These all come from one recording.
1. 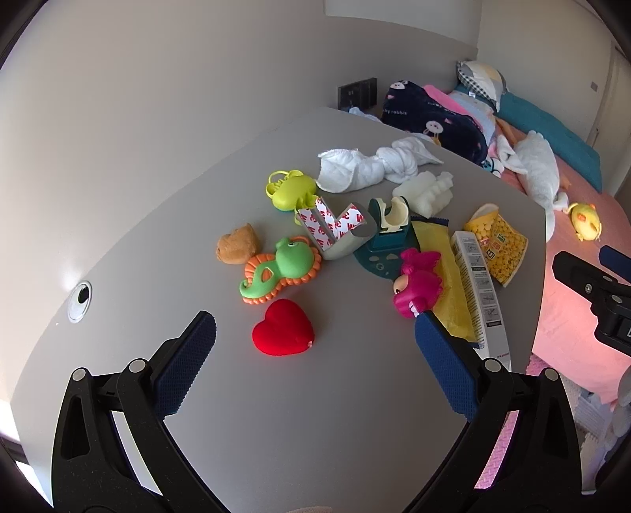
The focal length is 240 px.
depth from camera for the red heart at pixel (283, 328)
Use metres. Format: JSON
{"result_m": 0.180}
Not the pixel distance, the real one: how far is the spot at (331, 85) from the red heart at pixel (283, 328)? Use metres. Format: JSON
{"result_m": 0.503}
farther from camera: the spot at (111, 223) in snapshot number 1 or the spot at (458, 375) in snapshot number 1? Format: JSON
{"result": "spot at (111, 223) in snapshot number 1"}
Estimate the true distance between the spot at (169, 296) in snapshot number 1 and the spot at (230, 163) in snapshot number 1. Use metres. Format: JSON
{"result_m": 0.227}
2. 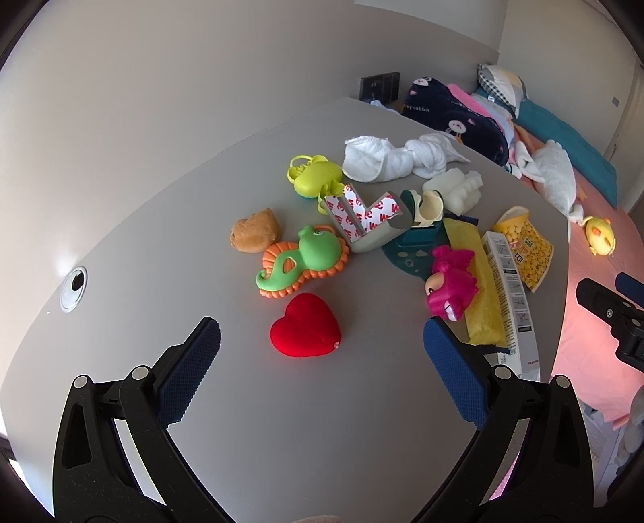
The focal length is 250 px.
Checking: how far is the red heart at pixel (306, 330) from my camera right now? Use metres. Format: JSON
{"result_m": 0.163}
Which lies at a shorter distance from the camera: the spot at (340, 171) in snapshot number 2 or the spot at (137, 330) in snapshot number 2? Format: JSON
{"result": "spot at (137, 330) in snapshot number 2"}
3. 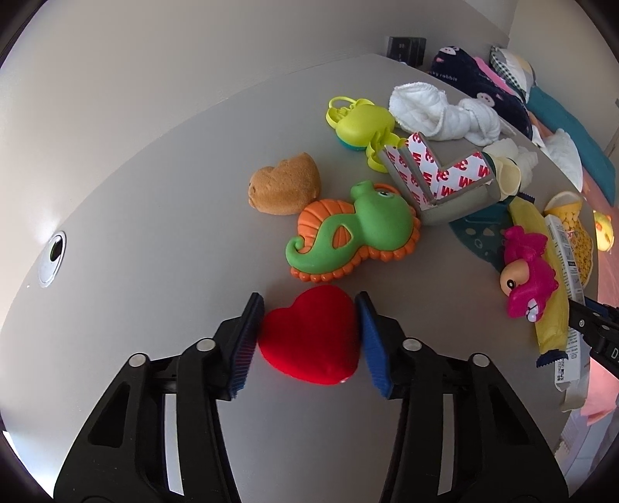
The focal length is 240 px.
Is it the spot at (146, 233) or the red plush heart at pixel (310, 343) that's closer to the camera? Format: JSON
{"result": "red plush heart at pixel (310, 343)"}
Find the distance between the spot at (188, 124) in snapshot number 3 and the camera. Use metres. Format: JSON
{"result_m": 0.212}
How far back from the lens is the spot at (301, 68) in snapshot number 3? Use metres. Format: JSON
{"result_m": 0.274}
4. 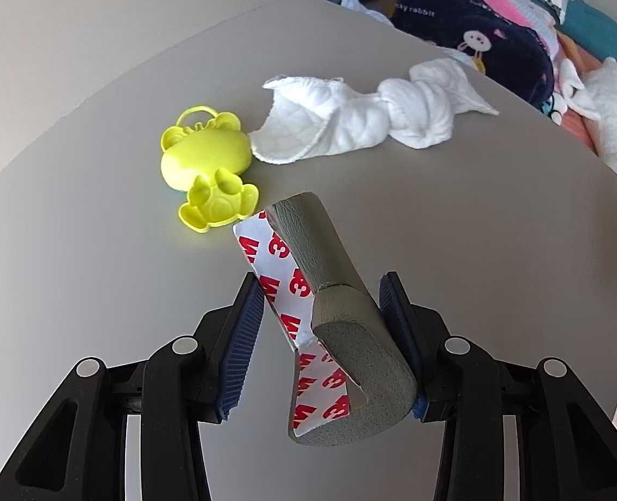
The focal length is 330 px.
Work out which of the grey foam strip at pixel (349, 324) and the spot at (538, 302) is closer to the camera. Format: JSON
{"result": "grey foam strip at pixel (349, 324)"}
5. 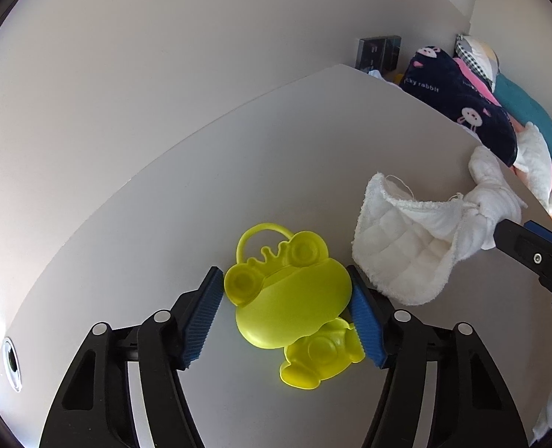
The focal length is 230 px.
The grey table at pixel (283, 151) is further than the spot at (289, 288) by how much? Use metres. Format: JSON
{"result_m": 0.080}
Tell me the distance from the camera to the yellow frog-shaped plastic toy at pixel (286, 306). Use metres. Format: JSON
{"result_m": 0.088}
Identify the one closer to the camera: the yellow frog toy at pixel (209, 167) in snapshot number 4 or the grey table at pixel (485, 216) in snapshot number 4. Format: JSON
{"result": "yellow frog toy"}
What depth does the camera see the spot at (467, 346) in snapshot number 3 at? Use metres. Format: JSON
{"result_m": 0.110}
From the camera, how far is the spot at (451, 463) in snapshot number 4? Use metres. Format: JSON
{"result_m": 0.047}
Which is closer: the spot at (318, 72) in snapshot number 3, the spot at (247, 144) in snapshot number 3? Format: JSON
{"result": "spot at (247, 144) in snapshot number 3"}
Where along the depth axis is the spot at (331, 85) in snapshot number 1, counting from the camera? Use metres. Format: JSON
{"result_m": 0.446}
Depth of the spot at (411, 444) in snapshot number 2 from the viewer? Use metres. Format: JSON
{"result_m": 0.131}
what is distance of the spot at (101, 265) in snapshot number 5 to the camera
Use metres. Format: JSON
{"result_m": 0.128}
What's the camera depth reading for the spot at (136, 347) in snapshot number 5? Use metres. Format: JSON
{"result_m": 0.063}
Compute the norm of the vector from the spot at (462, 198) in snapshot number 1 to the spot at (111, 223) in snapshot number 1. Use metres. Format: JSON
{"result_m": 0.494}
